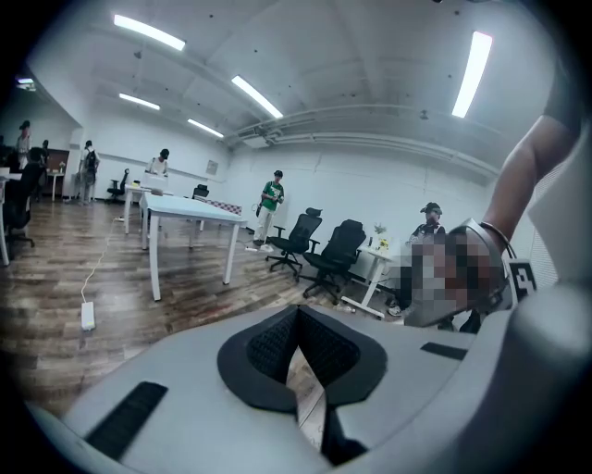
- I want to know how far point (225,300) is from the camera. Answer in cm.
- Point (225,300) sits about 113.8 cm away.
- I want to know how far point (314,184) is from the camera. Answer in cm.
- Point (314,184) sits about 321.2 cm away.
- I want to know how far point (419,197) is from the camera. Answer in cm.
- Point (419,197) sits about 207.4 cm away.
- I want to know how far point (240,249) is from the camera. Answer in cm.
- Point (240,249) sits about 252.3 cm away.
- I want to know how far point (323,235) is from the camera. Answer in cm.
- Point (323,235) sits about 305.3 cm away.
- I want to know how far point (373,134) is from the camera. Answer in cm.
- Point (373,134) sits about 201.0 cm away.
